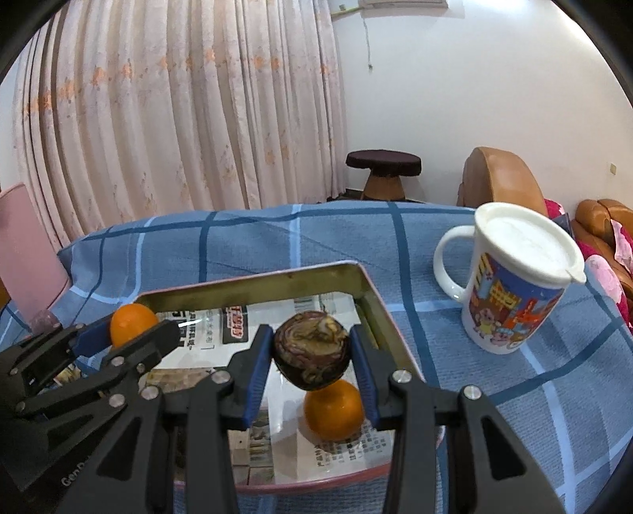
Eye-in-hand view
From the viewpoint of this photo, point (164, 386) is 0.152 m away.
The extra depth of point (354, 133) over point (134, 216) is 1.219 m.
As for point (155, 115) and point (188, 195), the farther away is point (188, 195).
The camera sees point (217, 401) at a depth of 0.067 m.
The distance from the camera to point (311, 151) is 1.879 m.
